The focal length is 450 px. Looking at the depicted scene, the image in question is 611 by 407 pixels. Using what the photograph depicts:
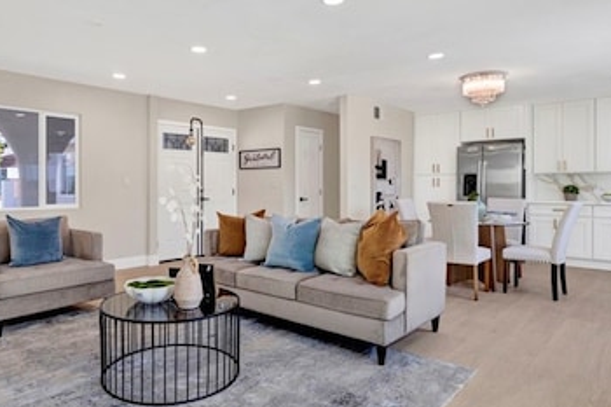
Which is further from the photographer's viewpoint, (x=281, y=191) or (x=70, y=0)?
(x=281, y=191)

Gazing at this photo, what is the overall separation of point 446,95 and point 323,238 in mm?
3819

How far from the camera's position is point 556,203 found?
22.4ft

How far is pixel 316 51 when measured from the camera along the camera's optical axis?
428 centimetres

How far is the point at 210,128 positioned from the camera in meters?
6.92

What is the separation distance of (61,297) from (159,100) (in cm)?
346

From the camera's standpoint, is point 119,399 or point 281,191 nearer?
point 119,399

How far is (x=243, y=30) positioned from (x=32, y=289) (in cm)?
267

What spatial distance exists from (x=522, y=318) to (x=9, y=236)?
4.54 m

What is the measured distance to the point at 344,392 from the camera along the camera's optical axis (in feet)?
8.39

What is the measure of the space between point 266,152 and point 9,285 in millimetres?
4433

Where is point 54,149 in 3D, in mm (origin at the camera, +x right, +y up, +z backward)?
(-3044, 653, -5119)

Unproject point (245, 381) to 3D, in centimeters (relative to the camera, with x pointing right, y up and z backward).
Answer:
(-37, -103, -262)

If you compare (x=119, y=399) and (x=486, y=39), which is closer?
(x=119, y=399)

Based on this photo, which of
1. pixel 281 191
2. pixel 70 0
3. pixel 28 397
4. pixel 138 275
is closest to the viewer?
pixel 28 397

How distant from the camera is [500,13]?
136 inches

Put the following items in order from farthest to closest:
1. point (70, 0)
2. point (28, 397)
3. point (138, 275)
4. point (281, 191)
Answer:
1. point (281, 191)
2. point (138, 275)
3. point (70, 0)
4. point (28, 397)

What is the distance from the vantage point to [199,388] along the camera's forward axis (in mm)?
2505

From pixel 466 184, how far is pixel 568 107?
1.72 meters

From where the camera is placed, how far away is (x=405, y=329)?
308 cm

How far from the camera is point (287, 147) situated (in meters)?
6.90

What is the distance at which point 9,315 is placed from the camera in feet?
10.5

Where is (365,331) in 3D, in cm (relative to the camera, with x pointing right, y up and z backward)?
(36, -81, -296)
